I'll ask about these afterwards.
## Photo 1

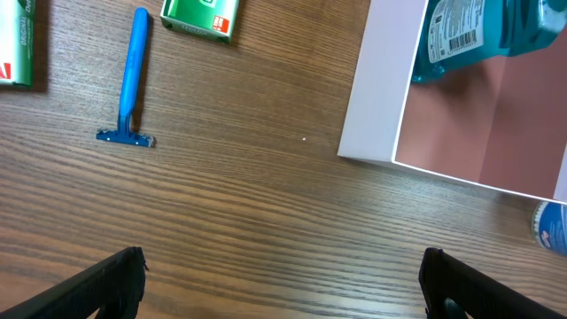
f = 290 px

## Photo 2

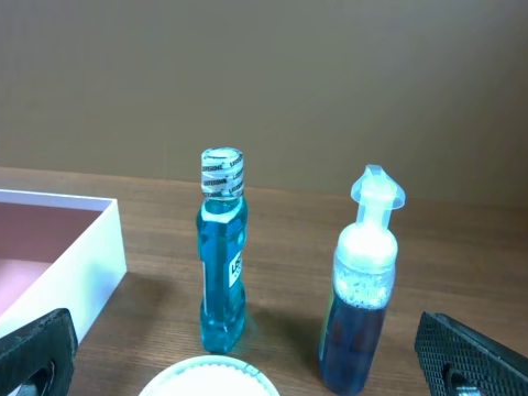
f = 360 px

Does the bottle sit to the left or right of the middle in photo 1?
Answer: right
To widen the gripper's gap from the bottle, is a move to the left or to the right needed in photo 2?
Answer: left
